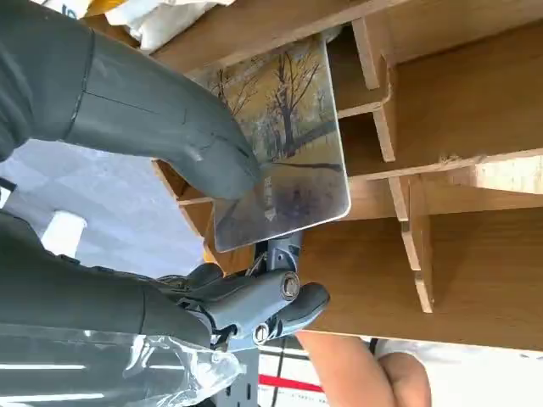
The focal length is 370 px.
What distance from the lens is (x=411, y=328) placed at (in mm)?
194

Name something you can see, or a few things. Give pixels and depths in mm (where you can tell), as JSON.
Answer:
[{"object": "card", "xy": [284, 140]}, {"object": "divider", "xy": [385, 131], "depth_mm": 130}]

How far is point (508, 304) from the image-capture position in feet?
0.59

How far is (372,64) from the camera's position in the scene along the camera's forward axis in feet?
0.39

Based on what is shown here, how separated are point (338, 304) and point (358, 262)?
0.03 meters

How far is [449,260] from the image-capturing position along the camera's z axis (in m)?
0.20

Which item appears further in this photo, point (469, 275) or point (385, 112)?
point (469, 275)

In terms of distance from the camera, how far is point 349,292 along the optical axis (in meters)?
0.22

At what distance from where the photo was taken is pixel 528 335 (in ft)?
0.56

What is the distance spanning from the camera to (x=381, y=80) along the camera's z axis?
0.13 m

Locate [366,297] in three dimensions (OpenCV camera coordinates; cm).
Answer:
(5.5, 5.5, 21.6)

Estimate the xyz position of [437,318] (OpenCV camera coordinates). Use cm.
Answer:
(8.4, 5.9, 19.1)

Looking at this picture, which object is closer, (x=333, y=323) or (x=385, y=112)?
(x=385, y=112)

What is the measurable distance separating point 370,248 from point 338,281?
0.03 meters

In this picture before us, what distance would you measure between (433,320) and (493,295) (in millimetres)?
31

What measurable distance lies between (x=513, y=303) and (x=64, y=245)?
117.78 inches

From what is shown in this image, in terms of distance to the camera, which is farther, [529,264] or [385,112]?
[529,264]

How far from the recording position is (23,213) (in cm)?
277.6
